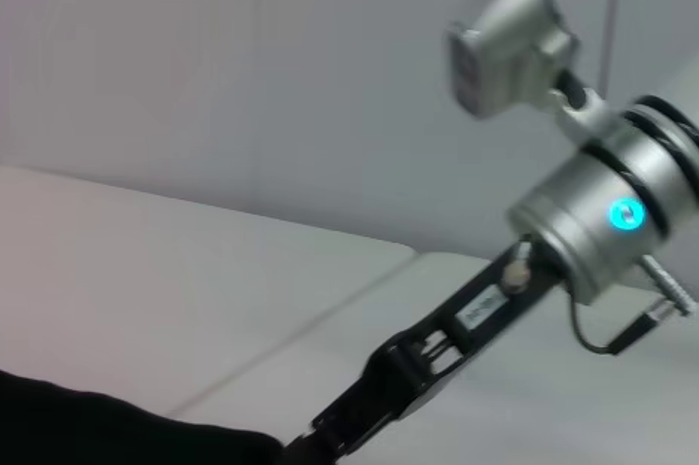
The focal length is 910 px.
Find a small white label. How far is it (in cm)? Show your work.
Position in the image: (492, 297)
Endpoints: (463, 323), (502, 290)
Size in pixels = sqrt((502 - 463)**2 + (323 - 290)**2) = 51 px
Real size ~ 2.5 cm
Distance = focal length * real size / size in pixels = 910 * 2.5 / 51 = 44.6 cm
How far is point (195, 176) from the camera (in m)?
1.032
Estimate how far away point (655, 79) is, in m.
0.861
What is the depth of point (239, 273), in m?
0.826
